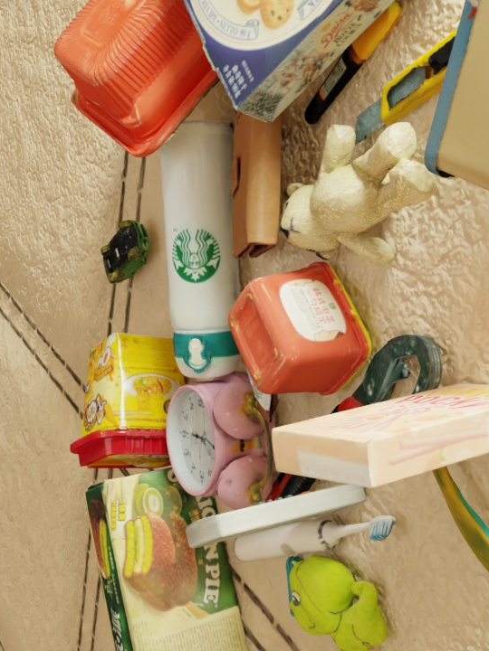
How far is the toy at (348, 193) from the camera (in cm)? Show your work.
Endpoints: (286, 189), (436, 189)
Real size ≈ 10.3 cm
Size in pixels = 436 - 286 = 150 px
Focal length ≈ 830 px
Depth = focal length * real size / size in pixels = 830 * 10.3 / 150 = 57.0 cm
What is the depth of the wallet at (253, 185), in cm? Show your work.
Endpoints: (254, 118), (254, 257)
Real size ≈ 11.1 cm
Size in pixels = 257 - 118 = 139 px
Depth = focal length * real size / size in pixels = 830 * 11.1 / 139 = 66.3 cm
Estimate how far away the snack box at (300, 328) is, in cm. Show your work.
Endpoints: (229, 328), (366, 328)
Real size ≈ 10.3 cm
Size in pixels = 366 - 229 = 137 px
Depth = focal length * real size / size in pixels = 830 * 10.3 / 137 = 62.4 cm
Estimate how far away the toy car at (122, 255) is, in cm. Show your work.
Endpoints: (124, 220), (124, 281)
Real size ≈ 6.6 cm
Size in pixels = 281 - 220 = 61 px
Depth = focal length * real size / size in pixels = 830 * 6.6 / 61 = 89.8 cm
